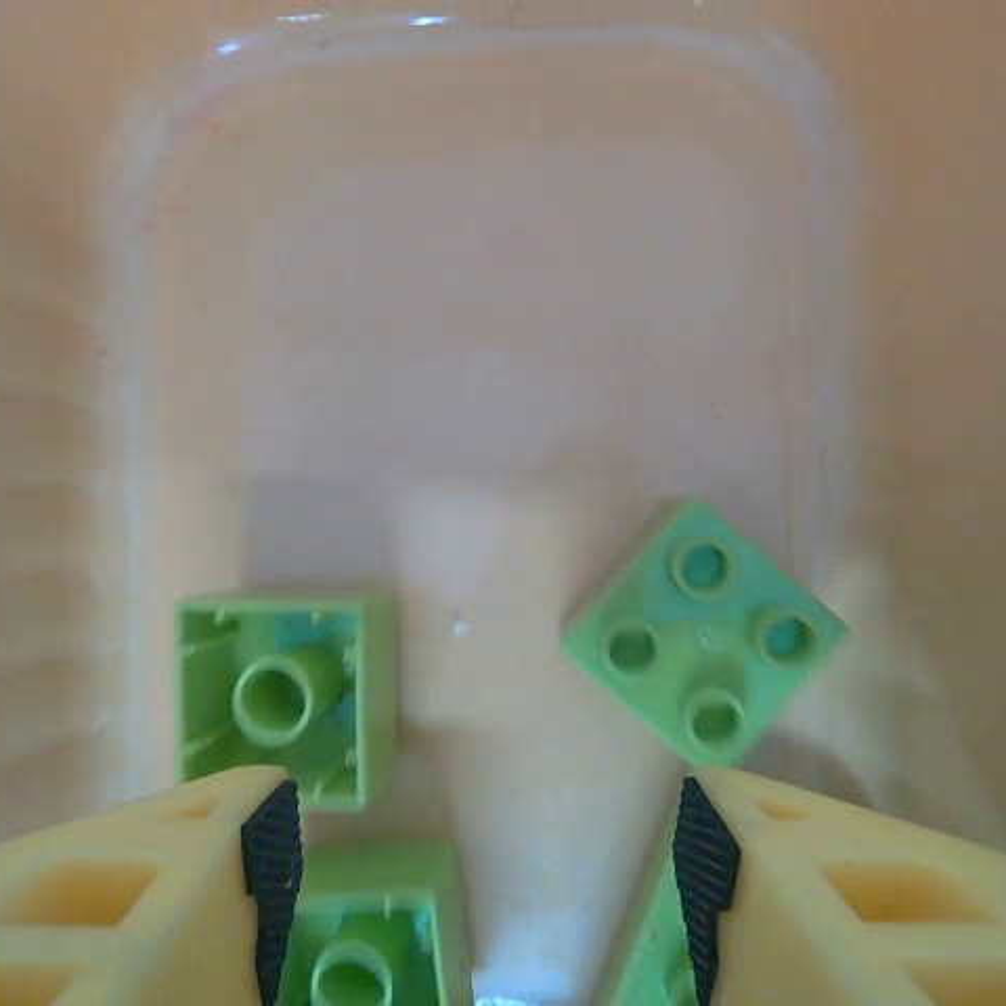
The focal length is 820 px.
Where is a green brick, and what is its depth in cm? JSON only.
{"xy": [701, 633], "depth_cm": 12.6}
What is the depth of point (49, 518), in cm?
14.8
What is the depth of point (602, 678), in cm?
12.7
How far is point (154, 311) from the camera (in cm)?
15.1
